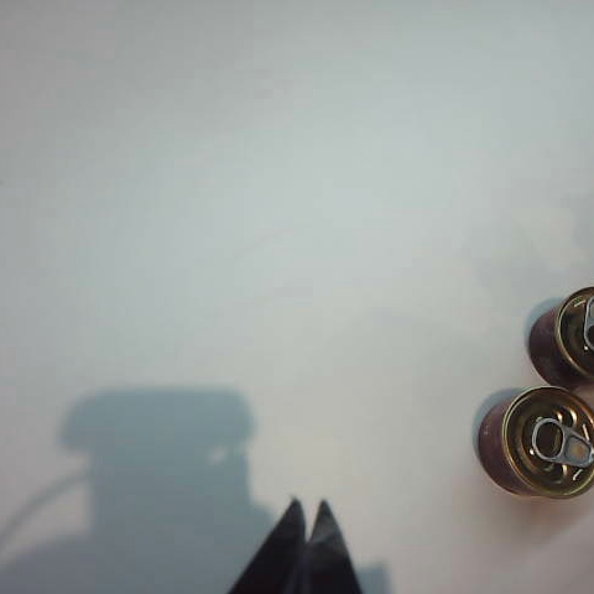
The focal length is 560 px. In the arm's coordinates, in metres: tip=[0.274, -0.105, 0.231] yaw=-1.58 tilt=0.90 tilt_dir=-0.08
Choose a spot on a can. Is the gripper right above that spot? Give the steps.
Can: at (541, 442)
Where the gripper would land: (301, 527)
Gap right in the image ≈ 0.116 m
Gap up in the image ≈ 0.041 m
Image right, in the arm's axes = (cos(yaw), sin(yaw)) = (cos(-1.58), sin(-1.58)) = (-0.009, -1.000)
Image up, in the arm's axes = (-sin(yaw), cos(yaw)) = (1.000, -0.009)
Move = gap right × image right + gap up × image up = 0.116 × (-0.009, -1.000) + 0.041 × (1.000, -0.009) = (0.040, -0.116) m
Target = tip + move = (0.274, -0.105) + (0.040, -0.116) = (0.314, -0.221) m
Distance to move = √(0.040² + (-0.116)²) = 0.123 m
Lined up (within 0.02 m)? 0.123 ≥ 0.02, so no
